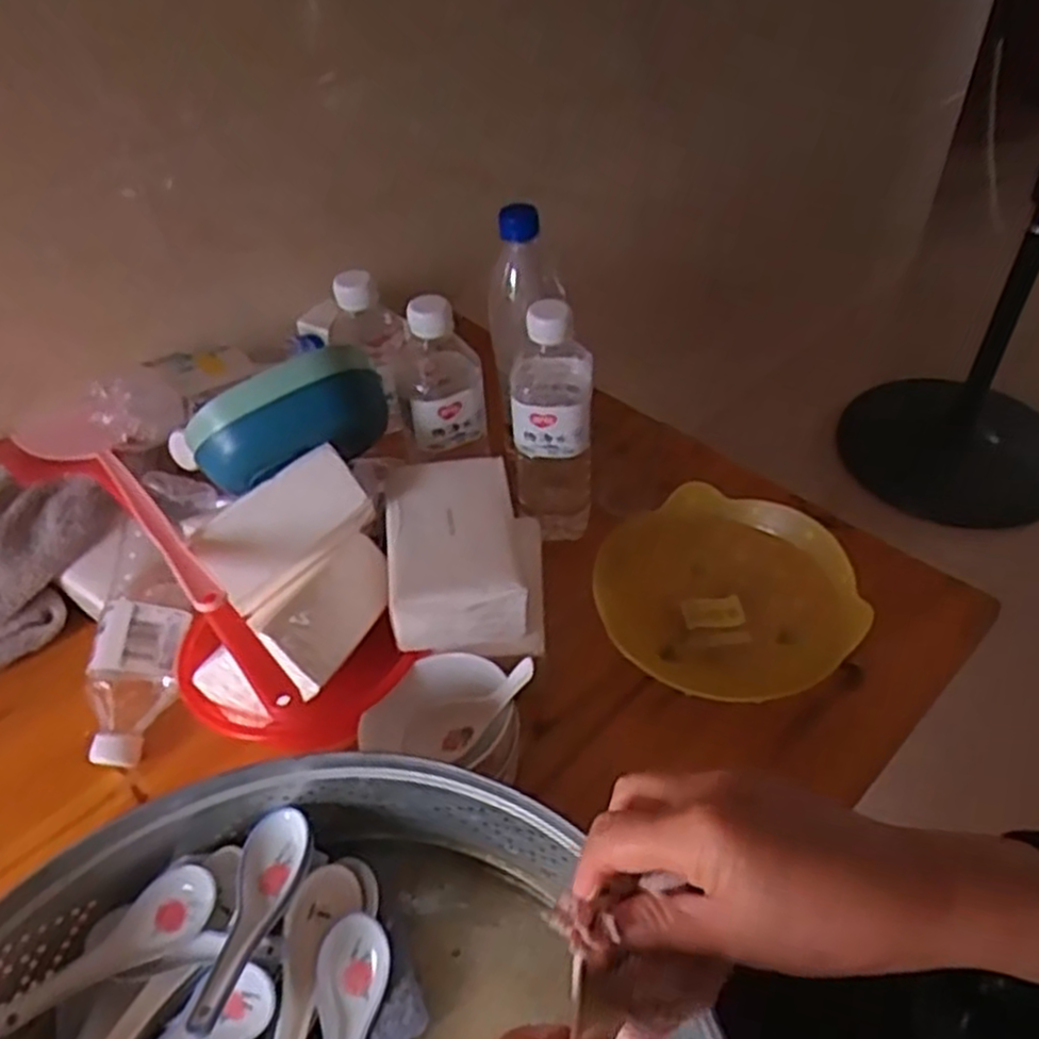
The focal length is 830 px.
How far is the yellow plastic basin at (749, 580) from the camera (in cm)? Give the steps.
Endpoints: (596, 610), (873, 610)
Real span ≈ 20.1 cm
Span in the image = 873 - 596 = 277 px
Distance = focal length × real span / span in the image = 830 × 20.1 / 277 = 60.2 cm
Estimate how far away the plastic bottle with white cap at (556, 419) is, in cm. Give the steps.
Endpoints: (550, 298), (550, 541)
Real span ≈ 18.9 cm
Span in the image = 541 - 298 = 243 px
Distance = focal length × real span / span in the image = 830 × 18.9 / 243 = 64.6 cm
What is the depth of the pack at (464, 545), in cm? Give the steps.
Endpoints: (480, 457), (480, 656)
Real span ≈ 14.1 cm
Span in the image = 656 - 457 = 199 px
Distance = focal length × real span / span in the image = 830 × 14.1 / 199 = 58.8 cm
